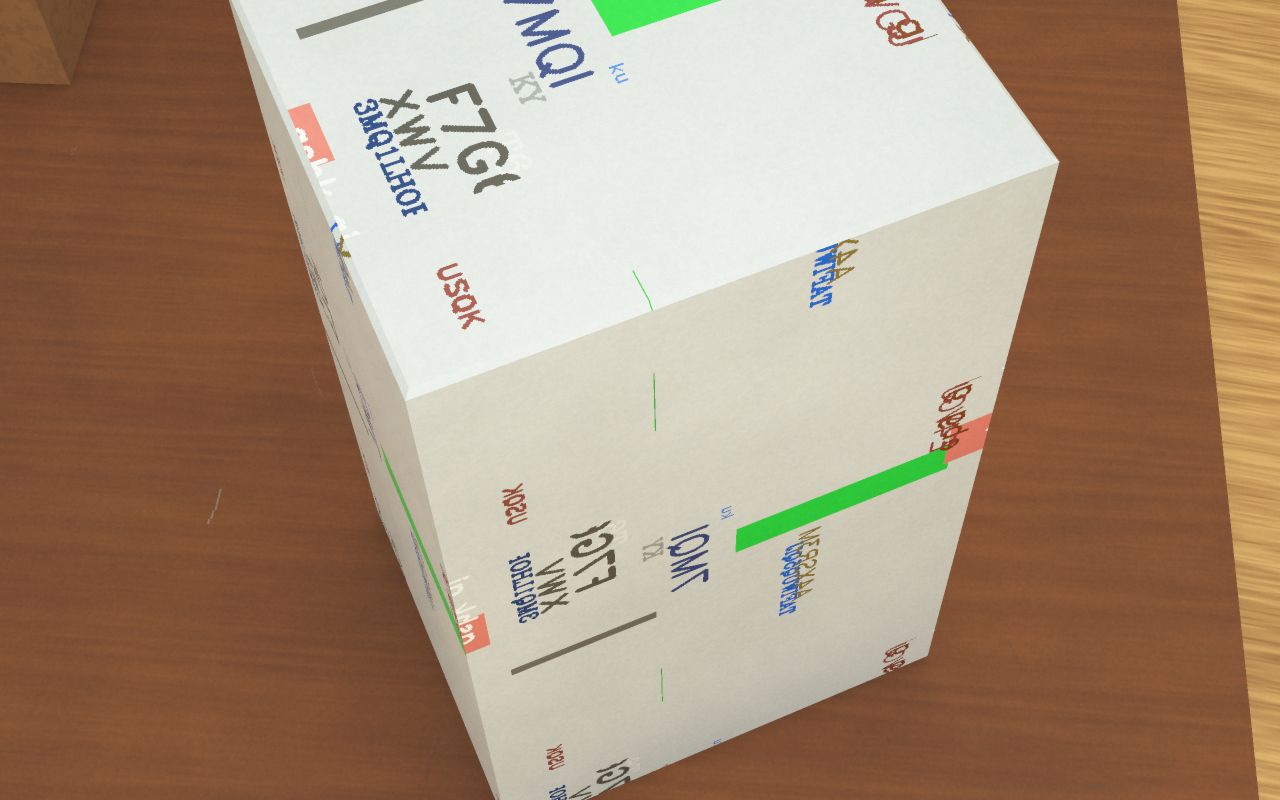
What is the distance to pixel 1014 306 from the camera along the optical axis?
0.224 meters

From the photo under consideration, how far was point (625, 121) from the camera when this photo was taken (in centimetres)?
20.5

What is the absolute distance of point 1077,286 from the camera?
1.161ft

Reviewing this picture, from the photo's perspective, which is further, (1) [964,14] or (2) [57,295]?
(1) [964,14]

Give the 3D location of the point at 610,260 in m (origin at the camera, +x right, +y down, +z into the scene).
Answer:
(-0.003, -0.015, 0.195)

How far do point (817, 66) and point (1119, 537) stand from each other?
0.146 meters

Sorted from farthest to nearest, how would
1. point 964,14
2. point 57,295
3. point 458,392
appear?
point 964,14 → point 57,295 → point 458,392

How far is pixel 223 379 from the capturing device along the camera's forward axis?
1.136ft

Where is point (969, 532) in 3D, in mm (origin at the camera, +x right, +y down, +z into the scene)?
(59, 24, 325)

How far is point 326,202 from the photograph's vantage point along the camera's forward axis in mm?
200

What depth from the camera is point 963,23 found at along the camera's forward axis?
15.45 inches

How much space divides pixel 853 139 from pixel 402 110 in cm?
5.1

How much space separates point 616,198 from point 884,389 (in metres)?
0.048

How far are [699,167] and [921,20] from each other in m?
0.034

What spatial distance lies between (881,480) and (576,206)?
7.1cm

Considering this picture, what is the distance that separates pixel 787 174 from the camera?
0.201 metres

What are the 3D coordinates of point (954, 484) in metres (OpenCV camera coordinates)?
(0.045, 0.012, 0.259)

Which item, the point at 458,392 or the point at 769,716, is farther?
the point at 769,716

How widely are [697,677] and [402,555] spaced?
5.7 centimetres

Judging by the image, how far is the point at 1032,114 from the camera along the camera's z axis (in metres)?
0.378

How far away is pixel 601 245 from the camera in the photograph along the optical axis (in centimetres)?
19.6

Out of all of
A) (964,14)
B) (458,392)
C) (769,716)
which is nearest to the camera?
(458,392)

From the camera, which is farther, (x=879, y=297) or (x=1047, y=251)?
(x=1047, y=251)
